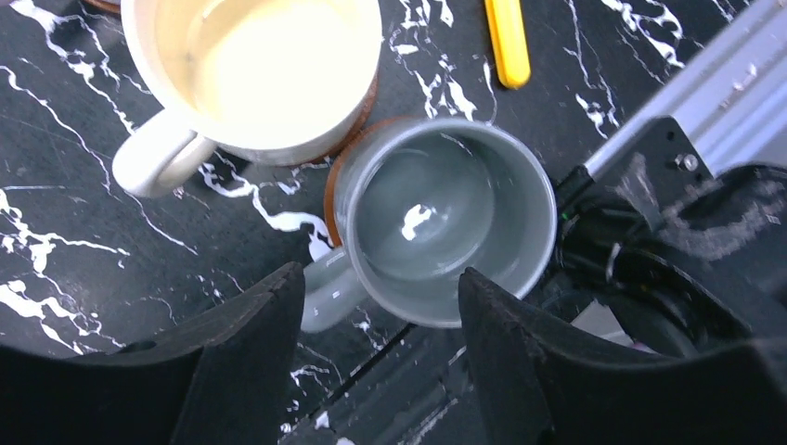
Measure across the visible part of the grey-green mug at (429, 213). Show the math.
Real size ≈ 8.6 cm
Endpoints: (429, 120), (429, 326)
Size in the image = 326 - 120 = 206 px
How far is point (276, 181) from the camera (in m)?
0.247
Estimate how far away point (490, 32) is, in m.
0.252
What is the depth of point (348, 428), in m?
0.285
